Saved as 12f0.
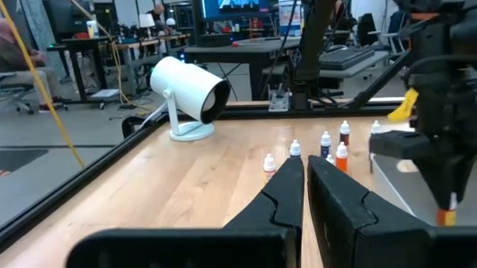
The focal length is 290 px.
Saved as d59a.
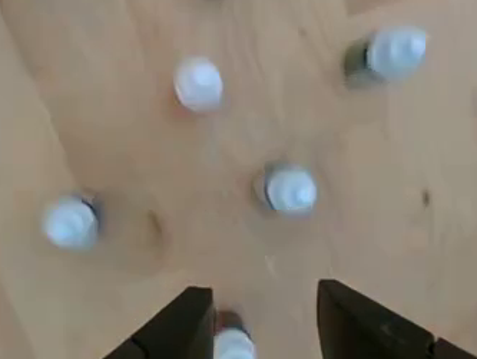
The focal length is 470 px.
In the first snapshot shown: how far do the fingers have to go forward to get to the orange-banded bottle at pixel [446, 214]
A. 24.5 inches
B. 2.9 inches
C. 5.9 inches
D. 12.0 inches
C. 5.9 inches
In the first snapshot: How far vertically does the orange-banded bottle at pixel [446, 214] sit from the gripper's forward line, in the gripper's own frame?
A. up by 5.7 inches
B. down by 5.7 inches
B. down by 5.7 inches
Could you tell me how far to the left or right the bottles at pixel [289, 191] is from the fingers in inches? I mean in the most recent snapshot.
right by 0.6 inches
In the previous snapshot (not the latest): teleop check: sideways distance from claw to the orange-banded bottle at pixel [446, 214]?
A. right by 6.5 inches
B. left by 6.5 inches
A. right by 6.5 inches
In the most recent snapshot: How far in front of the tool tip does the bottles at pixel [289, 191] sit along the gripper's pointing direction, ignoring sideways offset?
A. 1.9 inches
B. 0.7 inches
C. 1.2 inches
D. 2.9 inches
D. 2.9 inches
